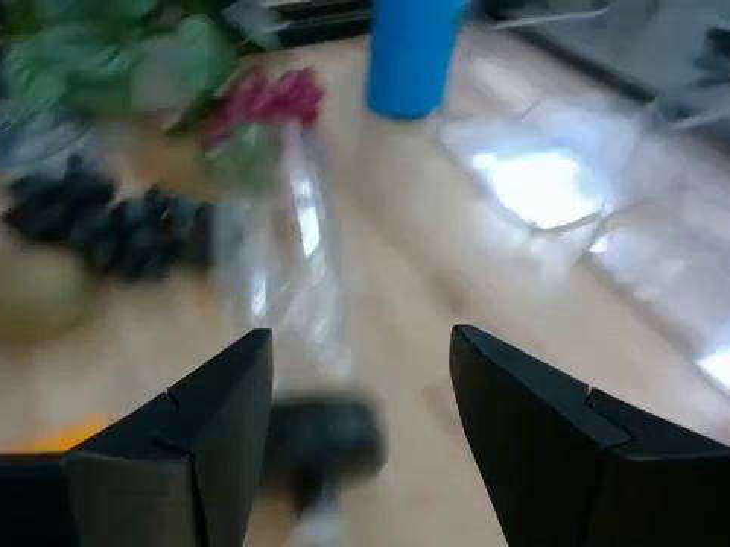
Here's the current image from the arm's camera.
**The point at column 28, row 420 is how far from the camera?
A: 13 cm B: 23 cm**
B

**What depth does the camera see the point at column 571, row 328 at?
A: 126 cm B: 63 cm C: 32 cm**
C

**Estimate the camera's range to the point at column 447, row 96.
A: 50 cm B: 27 cm**
A

**Which is farther away in this picture, the point at column 125, row 96 or the point at column 662, row 81?
A: the point at column 125, row 96 B: the point at column 662, row 81**
B

